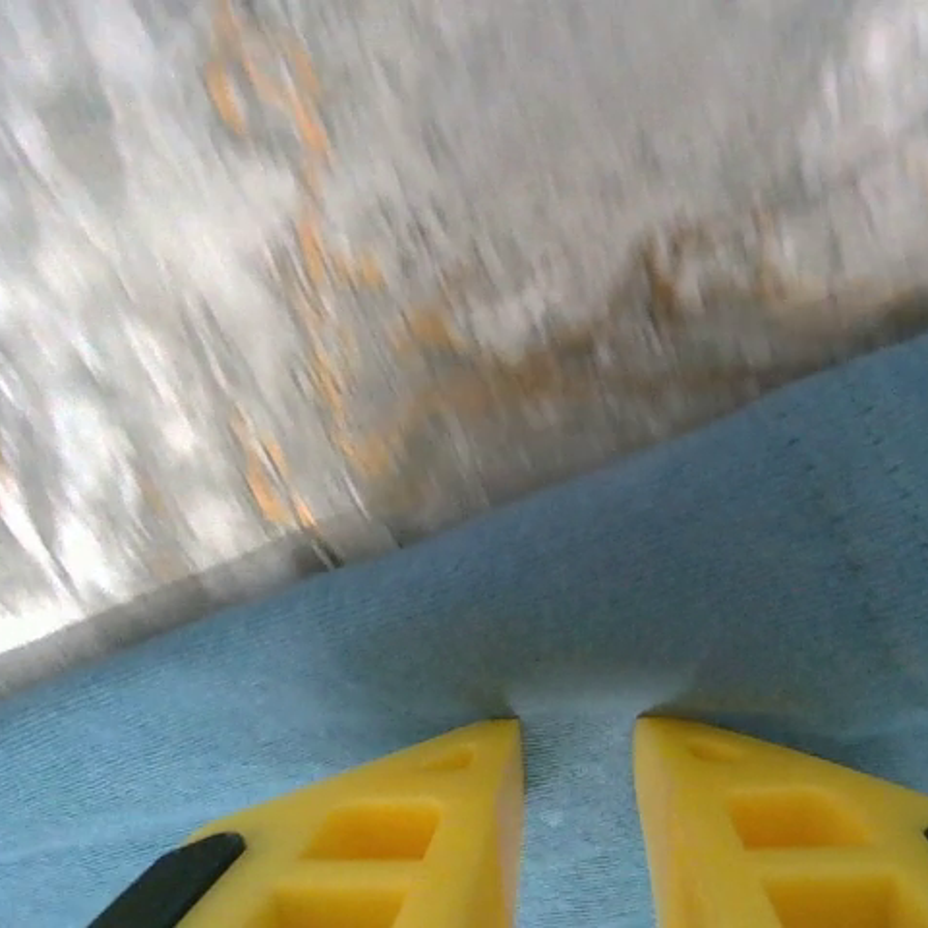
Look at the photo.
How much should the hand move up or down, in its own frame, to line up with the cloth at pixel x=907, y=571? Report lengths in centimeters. up 3.2cm
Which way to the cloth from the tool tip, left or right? right
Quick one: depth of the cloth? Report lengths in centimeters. approximately 7.2cm
